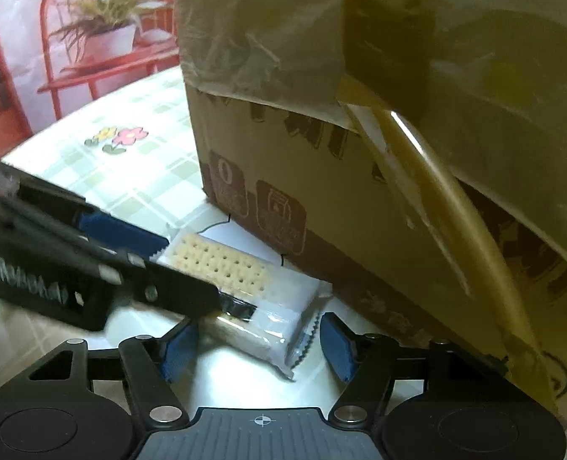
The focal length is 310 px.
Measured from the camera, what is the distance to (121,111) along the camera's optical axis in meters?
0.363

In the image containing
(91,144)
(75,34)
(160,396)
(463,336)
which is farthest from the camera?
(75,34)

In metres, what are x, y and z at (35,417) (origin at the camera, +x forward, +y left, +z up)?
(0.040, 0.050, -0.038)

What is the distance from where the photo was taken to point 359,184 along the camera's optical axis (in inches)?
5.13

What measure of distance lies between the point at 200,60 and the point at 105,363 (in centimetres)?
15.5

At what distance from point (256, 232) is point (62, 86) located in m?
0.875

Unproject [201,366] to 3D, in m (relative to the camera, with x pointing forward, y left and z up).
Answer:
(0.153, 0.043, -0.073)

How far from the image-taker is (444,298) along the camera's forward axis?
0.412ft

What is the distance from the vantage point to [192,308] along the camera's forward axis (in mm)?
131

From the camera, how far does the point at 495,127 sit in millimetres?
75

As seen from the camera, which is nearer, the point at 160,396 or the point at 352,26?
the point at 160,396

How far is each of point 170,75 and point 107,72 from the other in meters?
0.467

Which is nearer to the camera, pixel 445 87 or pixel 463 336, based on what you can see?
pixel 445 87

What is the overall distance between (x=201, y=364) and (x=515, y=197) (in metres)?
0.163

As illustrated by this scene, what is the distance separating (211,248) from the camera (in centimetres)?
18.4

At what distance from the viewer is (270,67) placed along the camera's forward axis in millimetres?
124

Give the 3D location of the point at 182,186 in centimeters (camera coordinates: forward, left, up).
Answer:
(25.3, 8.4, 3.7)

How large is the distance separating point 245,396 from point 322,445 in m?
0.110

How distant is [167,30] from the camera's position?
0.719 metres

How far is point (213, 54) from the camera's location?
0.467 ft

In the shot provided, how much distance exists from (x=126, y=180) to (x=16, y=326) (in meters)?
0.161

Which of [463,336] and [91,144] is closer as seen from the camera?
[463,336]

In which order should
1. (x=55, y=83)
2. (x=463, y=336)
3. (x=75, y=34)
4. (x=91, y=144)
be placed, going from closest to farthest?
(x=463, y=336) < (x=91, y=144) < (x=75, y=34) < (x=55, y=83)
